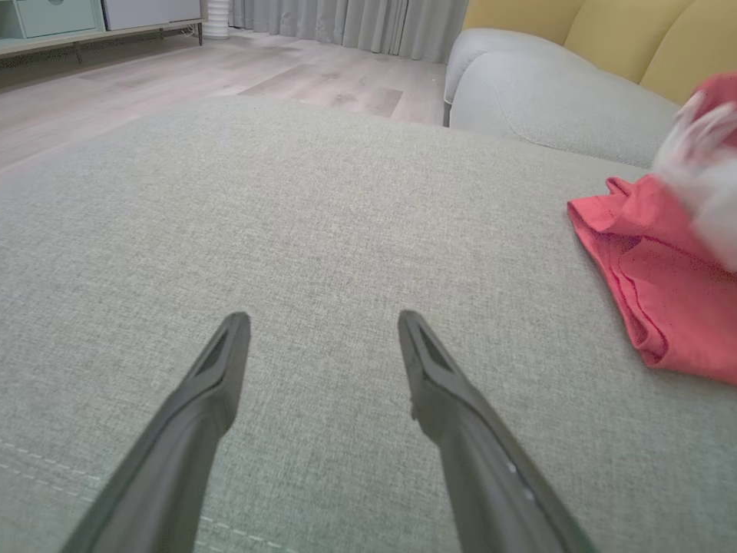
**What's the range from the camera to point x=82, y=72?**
166.7 centimeters

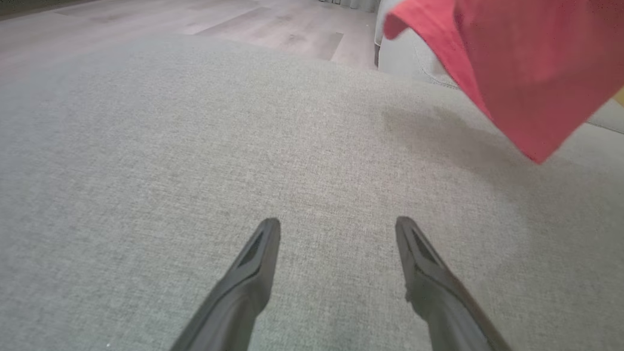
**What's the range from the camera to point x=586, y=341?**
12.3 centimeters

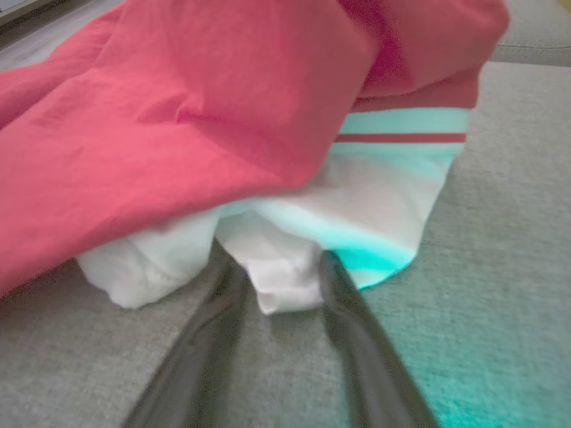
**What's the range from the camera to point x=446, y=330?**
7.8 centimeters

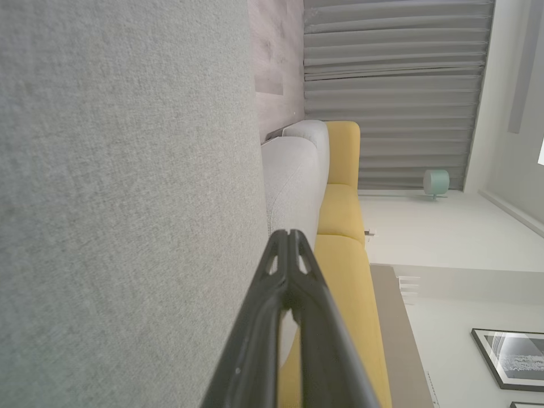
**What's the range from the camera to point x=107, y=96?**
13.2 centimeters

